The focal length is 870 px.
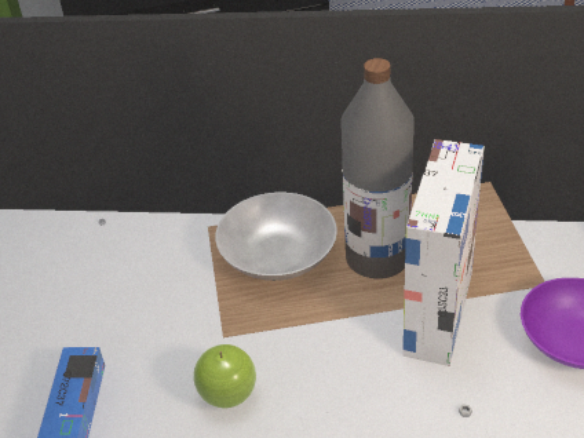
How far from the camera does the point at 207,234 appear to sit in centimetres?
127.4

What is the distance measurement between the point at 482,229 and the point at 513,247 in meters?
0.05

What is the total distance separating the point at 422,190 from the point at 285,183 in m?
0.76

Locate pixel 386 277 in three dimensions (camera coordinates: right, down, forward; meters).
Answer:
(0.127, 0.079, 1.188)

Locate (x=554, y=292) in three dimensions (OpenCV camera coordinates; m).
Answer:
(0.329, 0.092, 1.121)

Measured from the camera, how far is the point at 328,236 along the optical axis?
3.986ft

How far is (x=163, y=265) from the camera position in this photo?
1233 millimetres

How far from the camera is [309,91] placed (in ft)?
5.15

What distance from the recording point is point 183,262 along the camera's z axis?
4.050 feet

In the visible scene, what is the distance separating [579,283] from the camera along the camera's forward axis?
111.8 centimetres

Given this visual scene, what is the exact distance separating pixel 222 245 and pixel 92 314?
0.656 ft

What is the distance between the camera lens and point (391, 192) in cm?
108.8

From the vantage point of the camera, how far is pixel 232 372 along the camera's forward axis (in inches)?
39.60

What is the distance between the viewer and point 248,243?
4.090 ft

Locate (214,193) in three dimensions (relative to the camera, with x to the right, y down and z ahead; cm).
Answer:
(-15.8, -5.2, 176.0)
